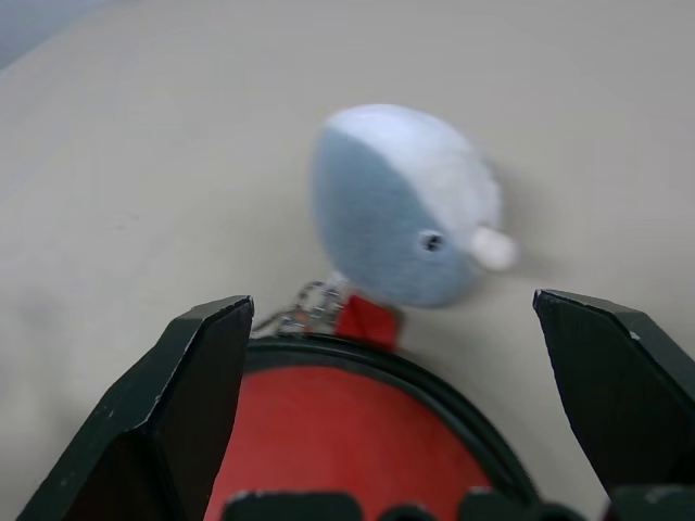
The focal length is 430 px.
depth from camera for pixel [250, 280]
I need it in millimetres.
Approximately 214 mm

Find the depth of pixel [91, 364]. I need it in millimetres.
Approximately 210 mm

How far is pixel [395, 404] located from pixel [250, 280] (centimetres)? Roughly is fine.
Approximately 10 cm

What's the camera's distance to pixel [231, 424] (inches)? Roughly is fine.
Approximately 3 in

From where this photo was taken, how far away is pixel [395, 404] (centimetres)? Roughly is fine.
Approximately 15 cm

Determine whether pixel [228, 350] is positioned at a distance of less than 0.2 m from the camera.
Yes

